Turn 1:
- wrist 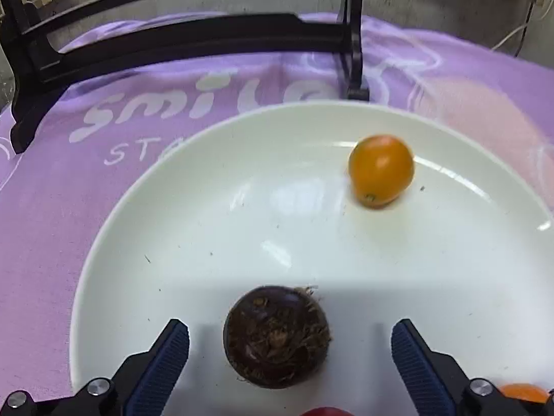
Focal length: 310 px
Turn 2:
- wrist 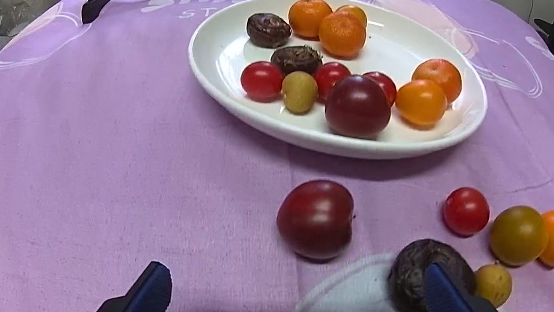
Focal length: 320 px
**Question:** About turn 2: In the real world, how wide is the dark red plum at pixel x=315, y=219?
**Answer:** 4 centimeters.

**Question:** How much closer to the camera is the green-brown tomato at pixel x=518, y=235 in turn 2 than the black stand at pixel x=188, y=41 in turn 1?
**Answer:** 8 centimeters.

